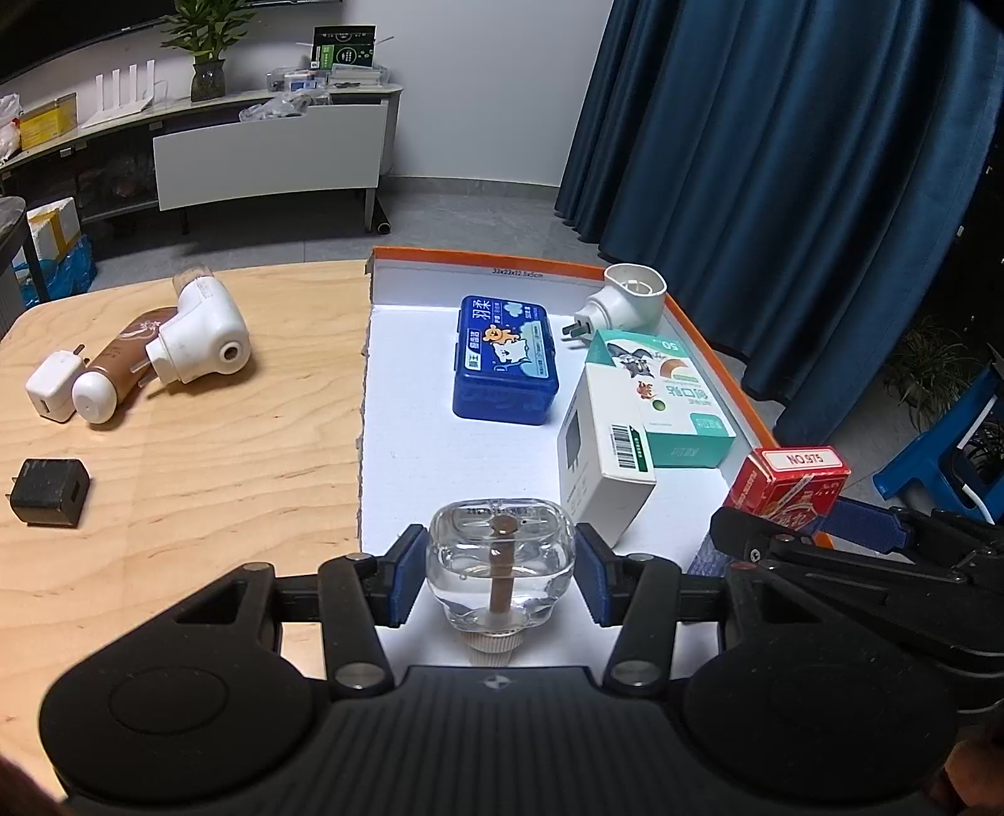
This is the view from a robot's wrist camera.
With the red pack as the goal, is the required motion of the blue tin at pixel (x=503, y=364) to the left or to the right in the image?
Right.
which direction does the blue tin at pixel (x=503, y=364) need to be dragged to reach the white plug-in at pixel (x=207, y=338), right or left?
Left.
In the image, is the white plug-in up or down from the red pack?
Up.
